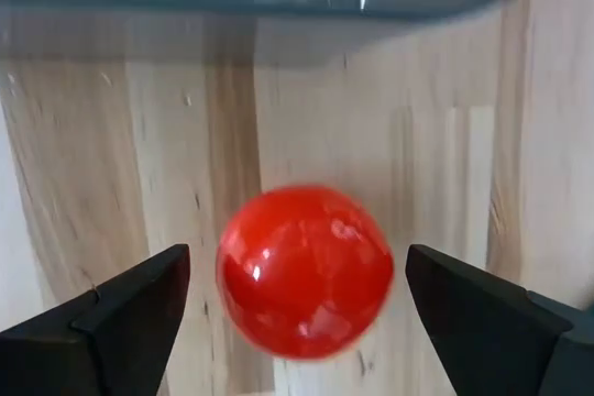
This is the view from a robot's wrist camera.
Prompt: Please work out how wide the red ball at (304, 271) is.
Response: 2.0 in

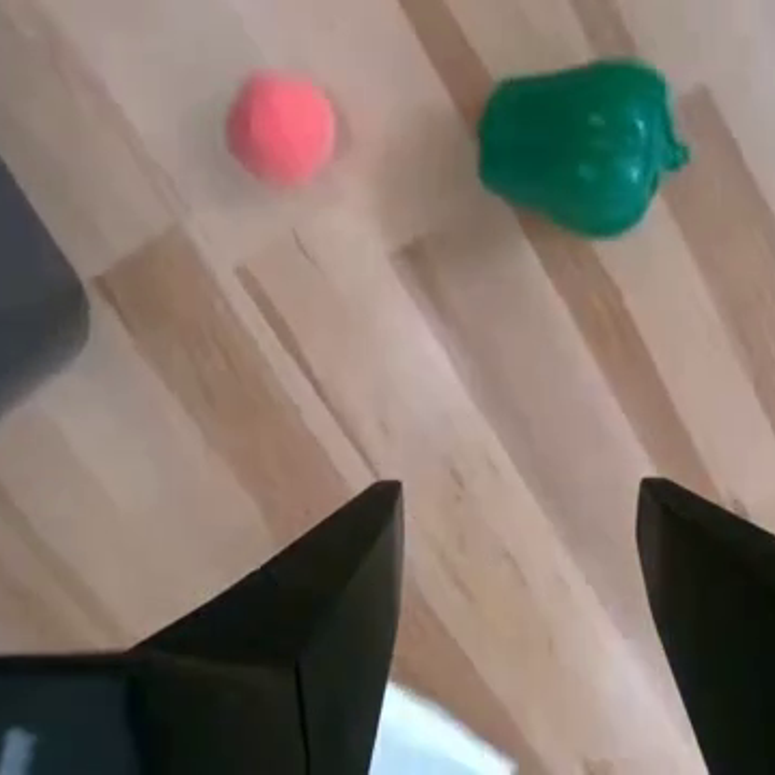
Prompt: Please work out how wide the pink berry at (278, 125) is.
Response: 1.3 in

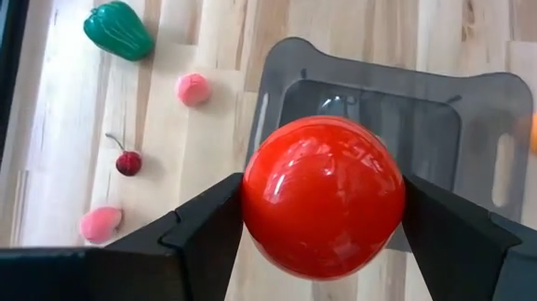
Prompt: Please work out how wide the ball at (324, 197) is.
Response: 2.1 in

